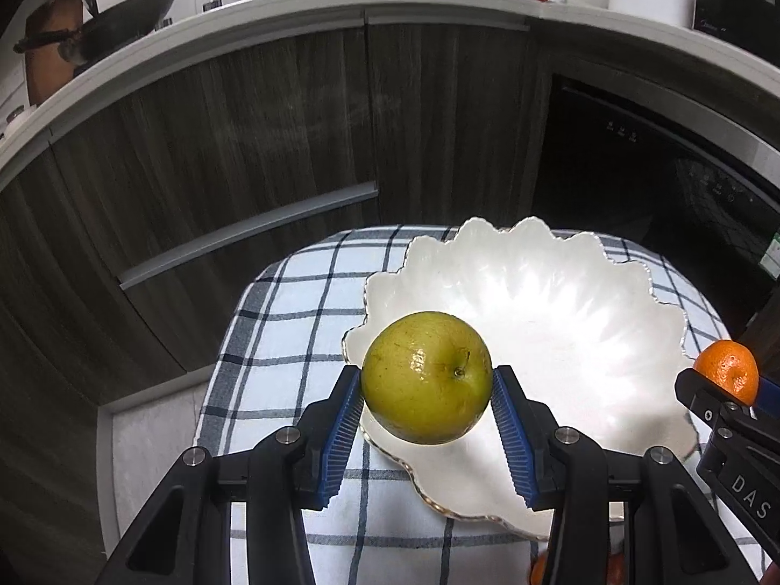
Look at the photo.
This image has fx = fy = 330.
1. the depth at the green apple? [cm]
9.6
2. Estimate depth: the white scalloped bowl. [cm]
30.4
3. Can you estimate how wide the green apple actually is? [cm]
4.3
